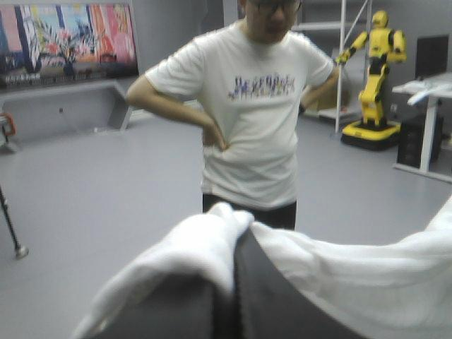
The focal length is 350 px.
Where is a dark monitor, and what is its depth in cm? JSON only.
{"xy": [432, 47], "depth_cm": 318.9}
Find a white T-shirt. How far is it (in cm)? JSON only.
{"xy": [247, 82], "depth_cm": 106.5}
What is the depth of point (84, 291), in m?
2.109
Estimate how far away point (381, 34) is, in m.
3.680
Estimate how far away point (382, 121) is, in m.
4.015
